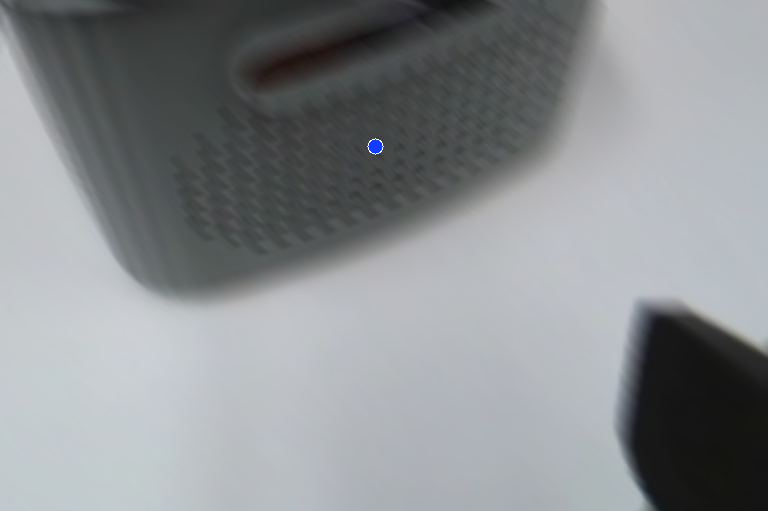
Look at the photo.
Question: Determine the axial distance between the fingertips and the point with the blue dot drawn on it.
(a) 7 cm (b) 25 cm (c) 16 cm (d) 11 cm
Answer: b

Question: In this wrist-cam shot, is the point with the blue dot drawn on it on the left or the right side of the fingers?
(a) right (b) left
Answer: a

